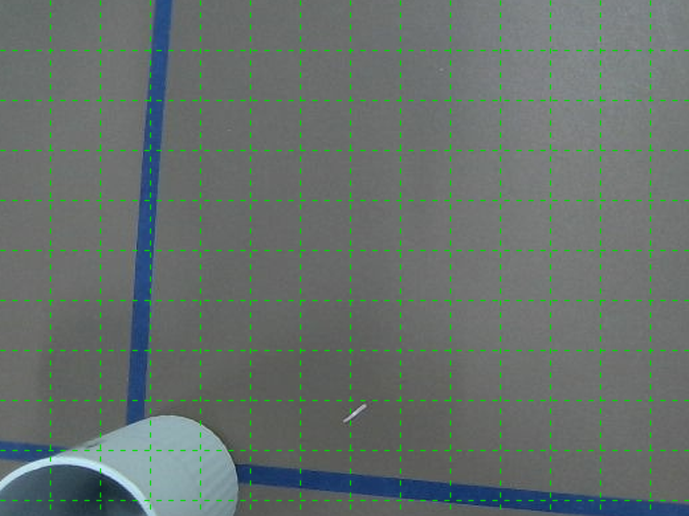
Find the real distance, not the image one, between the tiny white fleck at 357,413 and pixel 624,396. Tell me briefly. Roughly 13.7cm.
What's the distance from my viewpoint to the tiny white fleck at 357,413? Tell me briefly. 32.3cm or so.
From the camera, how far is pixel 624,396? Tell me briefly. The depth is 30.3cm.
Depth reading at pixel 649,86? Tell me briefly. Its depth is about 30.8cm.
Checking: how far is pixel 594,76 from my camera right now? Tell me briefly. Pixel 594,76 sits about 31.3cm away.
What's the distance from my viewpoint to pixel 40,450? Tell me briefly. It's 34.9cm away.
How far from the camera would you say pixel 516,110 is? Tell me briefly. About 31.8cm.
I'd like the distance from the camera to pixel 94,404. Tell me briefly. Depth: 34.5cm.
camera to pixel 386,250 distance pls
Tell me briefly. About 32.5cm.
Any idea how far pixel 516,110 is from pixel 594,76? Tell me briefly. Somewhere around 4.3cm.
